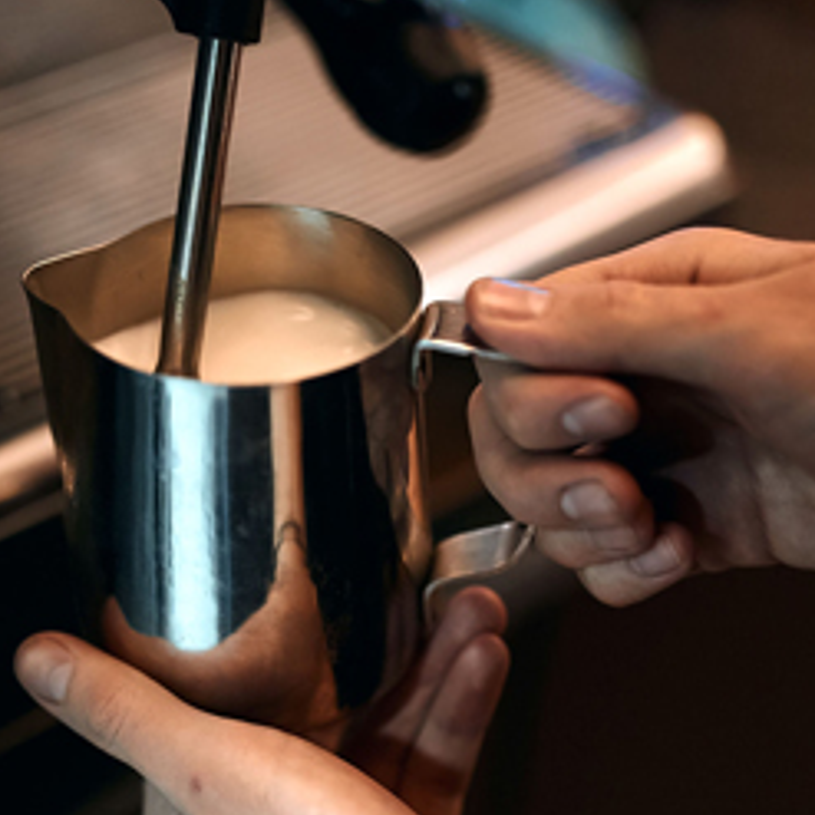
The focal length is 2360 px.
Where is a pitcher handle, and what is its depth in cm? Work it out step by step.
Position in the image: (493, 536)
Endpoints: (437, 621), (450, 301)
Size in pixels = √((450 - 437)² + (621 - 301)²) = 320 px
Actual size ≈ 7.7 cm
Distance from the camera = focal length · actual size / size in pixels = 2360 · 7.7 / 320 = 56.8 cm
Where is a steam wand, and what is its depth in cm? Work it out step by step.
Position in the image: (199, 206)
Endpoints: (176, 374), (219, 41)
Size in pixels = √((219 - 176)² + (374 - 41)²) = 336 px
Actual size ≈ 7.3 cm
Distance from the camera = focal length · actual size / size in pixels = 2360 · 7.3 / 336 = 51.3 cm
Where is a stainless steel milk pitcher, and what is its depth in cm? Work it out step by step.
Position in the image: (255, 473)
Endpoints: (169, 222), (321, 724)
Size in pixels = √((321 - 169)² + (724 - 222)²) = 525 px
Actual size ≈ 11.7 cm
Distance from the camera = focal length · actual size / size in pixels = 2360 · 11.7 / 525 = 52.6 cm
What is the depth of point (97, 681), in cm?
55.0
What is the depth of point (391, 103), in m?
0.637
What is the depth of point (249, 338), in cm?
54.0
